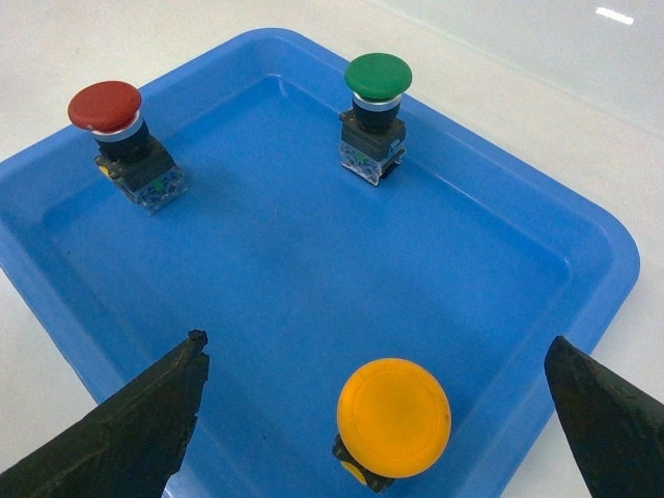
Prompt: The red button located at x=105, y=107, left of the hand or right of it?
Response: Left.

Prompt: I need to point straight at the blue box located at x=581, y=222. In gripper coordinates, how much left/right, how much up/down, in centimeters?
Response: Right by 12.9 centimeters and down by 3.0 centimeters.

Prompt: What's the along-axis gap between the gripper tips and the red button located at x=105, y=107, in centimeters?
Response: 15.0 centimeters.

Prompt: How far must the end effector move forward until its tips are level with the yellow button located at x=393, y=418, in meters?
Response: 0.015 meters.

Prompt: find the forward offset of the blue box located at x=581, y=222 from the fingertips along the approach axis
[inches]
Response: 5.5 inches.

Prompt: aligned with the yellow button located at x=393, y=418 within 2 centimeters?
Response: No.

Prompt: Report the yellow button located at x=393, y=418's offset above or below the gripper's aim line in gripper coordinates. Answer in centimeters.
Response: Down by 4.4 centimeters.

